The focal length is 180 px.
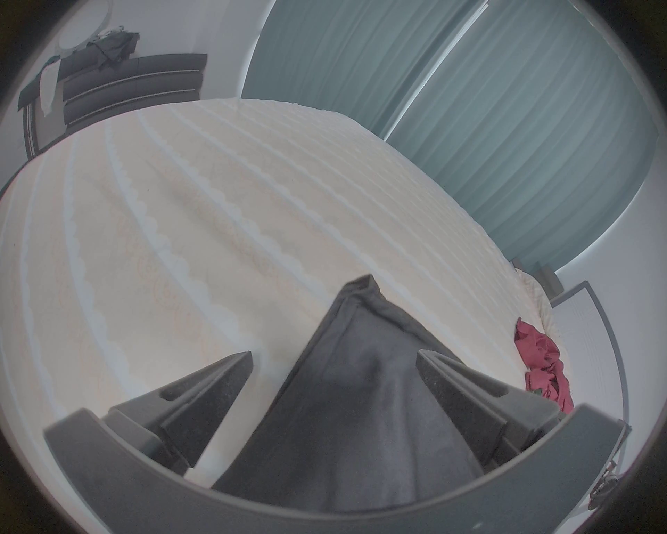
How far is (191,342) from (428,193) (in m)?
0.738

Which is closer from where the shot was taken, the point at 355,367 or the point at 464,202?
the point at 355,367

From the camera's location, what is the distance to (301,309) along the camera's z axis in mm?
144

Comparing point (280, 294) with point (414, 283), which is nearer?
point (280, 294)

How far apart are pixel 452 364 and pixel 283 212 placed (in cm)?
20.1

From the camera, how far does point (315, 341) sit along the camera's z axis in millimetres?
131

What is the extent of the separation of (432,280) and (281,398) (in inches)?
10.18

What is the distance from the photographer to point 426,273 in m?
0.261

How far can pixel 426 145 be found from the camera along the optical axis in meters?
1.011

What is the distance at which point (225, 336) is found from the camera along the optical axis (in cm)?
10.7

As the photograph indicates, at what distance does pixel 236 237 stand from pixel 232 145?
0.196 metres

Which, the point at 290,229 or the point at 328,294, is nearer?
the point at 328,294

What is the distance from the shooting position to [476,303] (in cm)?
29.9

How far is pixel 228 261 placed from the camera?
13.6cm

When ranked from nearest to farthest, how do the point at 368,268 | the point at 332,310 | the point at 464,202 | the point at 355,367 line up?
the point at 355,367 < the point at 332,310 < the point at 368,268 < the point at 464,202

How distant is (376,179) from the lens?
391 mm

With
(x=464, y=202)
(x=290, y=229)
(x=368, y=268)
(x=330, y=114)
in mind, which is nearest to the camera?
(x=290, y=229)

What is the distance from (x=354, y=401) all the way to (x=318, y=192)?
25.1 cm

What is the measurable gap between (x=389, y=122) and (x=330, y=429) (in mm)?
1509

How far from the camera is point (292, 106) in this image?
53.6cm

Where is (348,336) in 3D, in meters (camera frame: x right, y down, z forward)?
(0.013, 0.058, 0.145)

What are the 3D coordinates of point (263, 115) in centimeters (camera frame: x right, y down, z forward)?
(-17.7, -38.7, 36.2)

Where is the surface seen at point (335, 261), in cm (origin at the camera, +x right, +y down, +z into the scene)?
(0.3, -0.6, 19.0)
